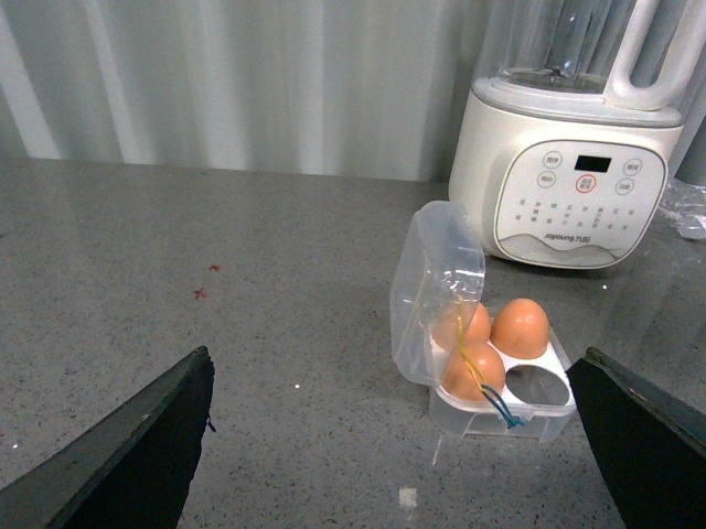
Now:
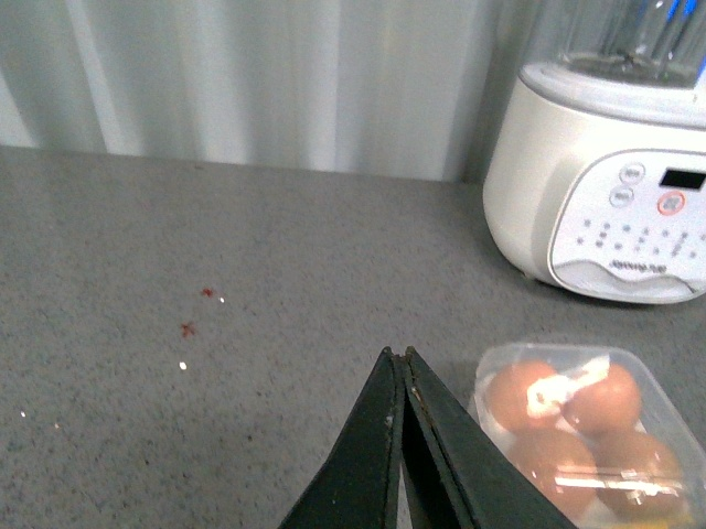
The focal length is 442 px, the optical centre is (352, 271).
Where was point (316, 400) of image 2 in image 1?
[302, 340]
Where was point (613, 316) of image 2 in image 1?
[553, 283]
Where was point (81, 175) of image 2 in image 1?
[101, 181]
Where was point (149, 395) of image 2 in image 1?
[170, 338]
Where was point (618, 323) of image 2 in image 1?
[556, 287]
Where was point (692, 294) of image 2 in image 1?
[614, 260]
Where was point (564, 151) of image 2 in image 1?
[501, 145]
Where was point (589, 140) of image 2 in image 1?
[519, 135]
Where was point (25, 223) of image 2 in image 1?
[59, 218]
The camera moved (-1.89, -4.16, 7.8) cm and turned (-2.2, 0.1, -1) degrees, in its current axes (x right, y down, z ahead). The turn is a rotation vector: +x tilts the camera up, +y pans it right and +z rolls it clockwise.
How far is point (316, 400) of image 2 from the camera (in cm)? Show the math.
Match in image 1: (302, 340)
Lens distortion: small
With the camera's turn undone = (302, 340) rotated by (2.2, -0.1, 1) degrees = (300, 322)
Parallax in y = 322 − 400 = -78 px
Pixels from centre = 322 − 271 = 51 px
Depth = (focal length × move down − pixels from centre × move ahead) / parallax = (442 × (-4.16) − 51 × 7.8) / (-78) = (-1838.72 − 397.8) / (-78) = -2236.52 / (-78) = 28.7 cm
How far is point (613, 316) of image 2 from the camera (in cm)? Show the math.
Match in image 1: (553, 283)
Lens distortion: small
With the camera's turn undone = (553, 283) rotated by (2.2, -0.1, 1) degrees = (552, 270)
Parallax in x = 552 − 613 = -61 px
Pixels from centre = 552 − 352 = 200 px
Depth = (focal length × move right − pixels from centre × move ahead) / parallax = (442 × (-1.89) − 200 × 7.8) / (-61) = (-835.38 − 1560) / (-61) = -2395.38 / (-61) = 39.3 cm
